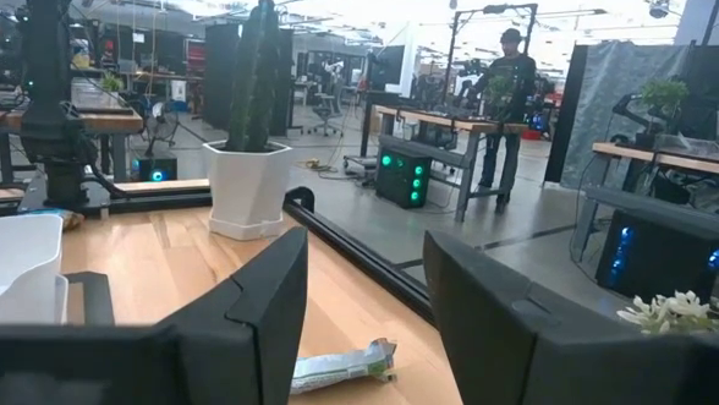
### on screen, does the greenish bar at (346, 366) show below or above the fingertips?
below

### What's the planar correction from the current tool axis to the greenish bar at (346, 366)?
right: 0.7 centimetres, down: 21.1 centimetres

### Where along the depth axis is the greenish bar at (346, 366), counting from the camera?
33.8 centimetres

